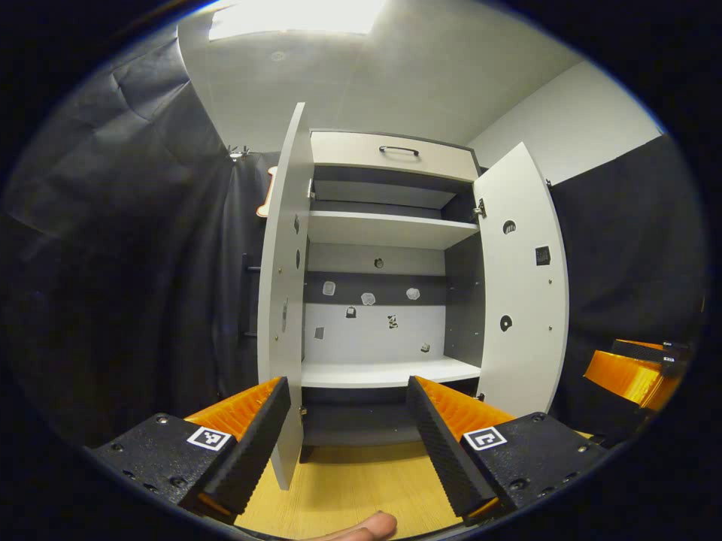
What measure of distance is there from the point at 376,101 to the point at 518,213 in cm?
175.0

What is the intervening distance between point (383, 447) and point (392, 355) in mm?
381

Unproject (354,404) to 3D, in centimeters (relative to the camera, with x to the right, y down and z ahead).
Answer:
(-1.6, 52.6, 71.2)

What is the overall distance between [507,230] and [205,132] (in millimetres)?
1051

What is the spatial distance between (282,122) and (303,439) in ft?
7.577

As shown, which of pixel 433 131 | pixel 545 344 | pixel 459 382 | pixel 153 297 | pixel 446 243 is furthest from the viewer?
pixel 433 131

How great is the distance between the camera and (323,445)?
443 mm

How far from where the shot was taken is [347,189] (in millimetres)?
730

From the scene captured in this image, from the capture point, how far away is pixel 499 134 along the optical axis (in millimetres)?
1530

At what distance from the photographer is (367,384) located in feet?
1.601

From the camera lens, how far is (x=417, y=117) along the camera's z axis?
5.304 feet

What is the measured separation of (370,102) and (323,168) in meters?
1.504

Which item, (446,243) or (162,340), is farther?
(446,243)

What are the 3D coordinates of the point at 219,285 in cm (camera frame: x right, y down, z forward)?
(-58.7, 6.8, 87.4)

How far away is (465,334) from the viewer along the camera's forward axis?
25.83 inches

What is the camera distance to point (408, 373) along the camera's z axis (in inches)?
22.52

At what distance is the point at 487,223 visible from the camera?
1.770 ft

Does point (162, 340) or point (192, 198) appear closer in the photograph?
point (162, 340)

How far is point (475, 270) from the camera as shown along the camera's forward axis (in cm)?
62.4

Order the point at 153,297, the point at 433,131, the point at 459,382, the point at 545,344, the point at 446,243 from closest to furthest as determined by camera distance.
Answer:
the point at 545,344
the point at 153,297
the point at 459,382
the point at 446,243
the point at 433,131

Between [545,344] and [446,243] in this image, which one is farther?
[446,243]

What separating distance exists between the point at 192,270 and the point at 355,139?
0.746m

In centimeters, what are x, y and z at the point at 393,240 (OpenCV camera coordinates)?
(10.6, -11.1, 76.3)
